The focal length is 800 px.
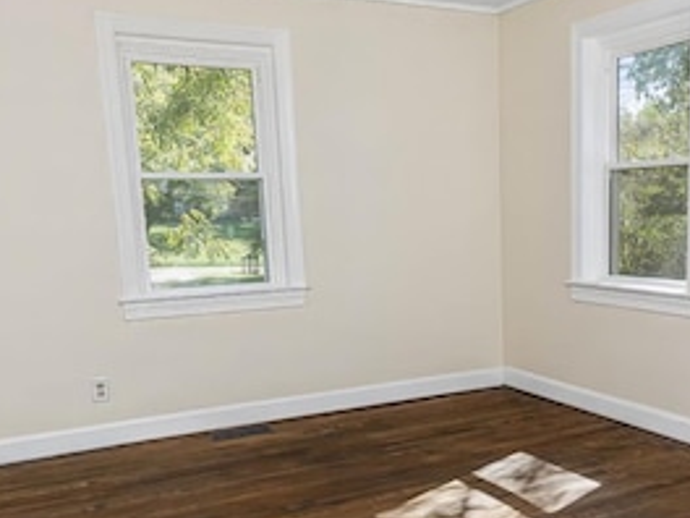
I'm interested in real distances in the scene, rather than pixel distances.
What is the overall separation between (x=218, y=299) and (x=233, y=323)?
0.55ft

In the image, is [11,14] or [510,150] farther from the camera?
[510,150]

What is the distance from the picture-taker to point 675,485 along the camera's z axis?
337cm

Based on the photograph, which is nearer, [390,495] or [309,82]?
[390,495]

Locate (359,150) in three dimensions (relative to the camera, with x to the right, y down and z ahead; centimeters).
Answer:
(12, -65, 511)

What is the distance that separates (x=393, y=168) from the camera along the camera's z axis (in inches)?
205

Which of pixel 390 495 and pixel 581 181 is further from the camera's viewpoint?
pixel 581 181

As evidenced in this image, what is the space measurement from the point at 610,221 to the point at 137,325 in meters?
2.78

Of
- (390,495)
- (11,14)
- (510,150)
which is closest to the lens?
(390,495)

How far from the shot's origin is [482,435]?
4.37 m

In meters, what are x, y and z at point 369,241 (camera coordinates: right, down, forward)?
(0.18, -0.10, 5.16)

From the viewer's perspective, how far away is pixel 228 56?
15.9 feet

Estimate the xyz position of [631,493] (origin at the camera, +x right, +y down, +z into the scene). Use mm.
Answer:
(1268, 1034, 3333)

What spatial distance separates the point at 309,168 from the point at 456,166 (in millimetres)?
1020

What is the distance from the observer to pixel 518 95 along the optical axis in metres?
5.24

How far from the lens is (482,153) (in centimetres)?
544

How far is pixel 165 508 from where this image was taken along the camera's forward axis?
3.59m

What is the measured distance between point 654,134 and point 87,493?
3.42m

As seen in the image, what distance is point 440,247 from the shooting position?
536 centimetres

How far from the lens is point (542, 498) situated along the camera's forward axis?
3.37 meters

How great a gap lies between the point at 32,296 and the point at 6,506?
1124mm

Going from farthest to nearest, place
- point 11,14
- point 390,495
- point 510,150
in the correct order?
point 510,150
point 11,14
point 390,495

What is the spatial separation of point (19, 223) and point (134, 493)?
1.52m
